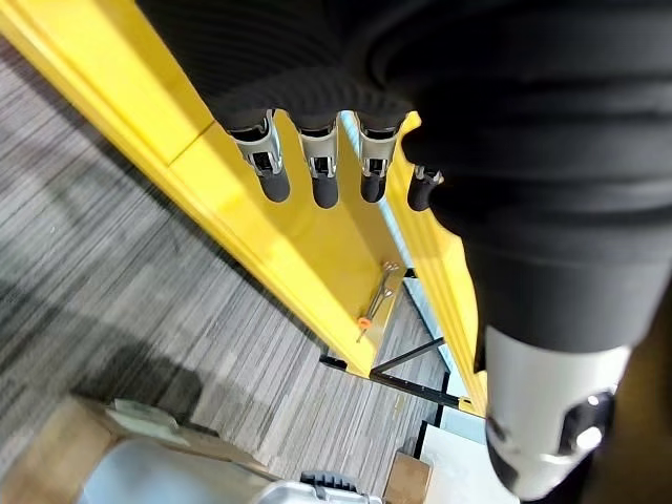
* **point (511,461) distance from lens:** 8.2 cm
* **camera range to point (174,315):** 65.9 cm
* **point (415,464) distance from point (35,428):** 145.4 cm
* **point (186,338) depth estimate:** 68.3 cm
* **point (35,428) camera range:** 49.1 cm
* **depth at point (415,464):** 151.8 cm
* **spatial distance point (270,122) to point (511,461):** 13.0 cm
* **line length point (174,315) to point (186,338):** 5.8 cm
